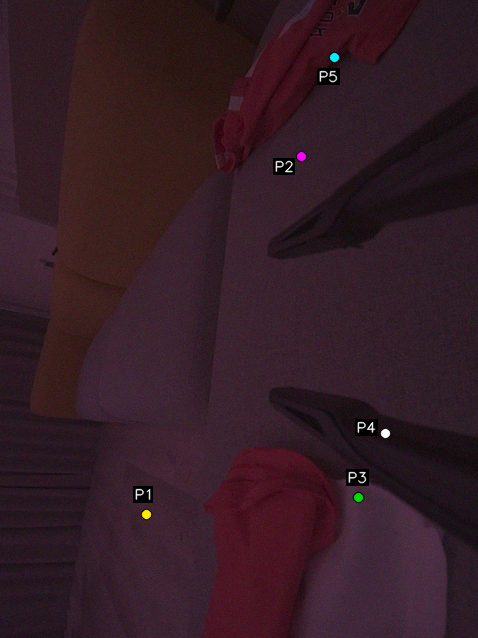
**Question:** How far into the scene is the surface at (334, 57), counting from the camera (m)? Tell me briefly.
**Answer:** Looks like 0.284 m.

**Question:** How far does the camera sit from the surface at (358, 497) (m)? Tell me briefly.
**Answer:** It's about 0.161 m away.

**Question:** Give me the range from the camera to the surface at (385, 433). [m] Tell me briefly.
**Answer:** Roughly 0.067 m from the viewpoint.

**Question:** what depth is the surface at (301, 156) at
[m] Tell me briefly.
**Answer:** I'd estimate 0.308 m.

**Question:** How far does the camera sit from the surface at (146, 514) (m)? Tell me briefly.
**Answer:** Maybe 1.551 m.

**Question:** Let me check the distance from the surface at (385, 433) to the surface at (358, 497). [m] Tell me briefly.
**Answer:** Close to 0.119 m.

